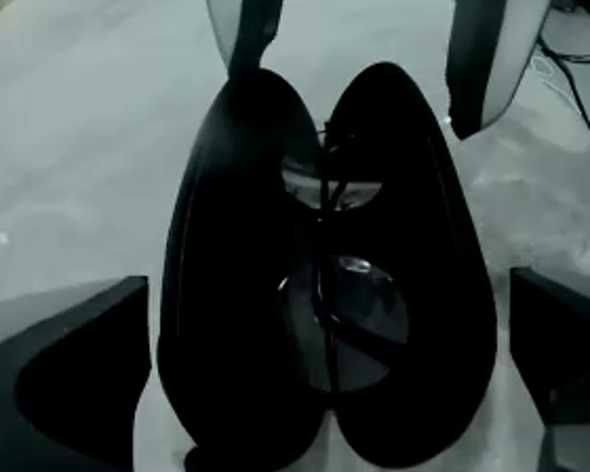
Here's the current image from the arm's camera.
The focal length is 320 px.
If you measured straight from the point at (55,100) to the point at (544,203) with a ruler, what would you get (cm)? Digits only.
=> 33.8
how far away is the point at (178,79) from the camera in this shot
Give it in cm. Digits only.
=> 20.6
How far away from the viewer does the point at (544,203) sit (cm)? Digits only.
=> 14.7
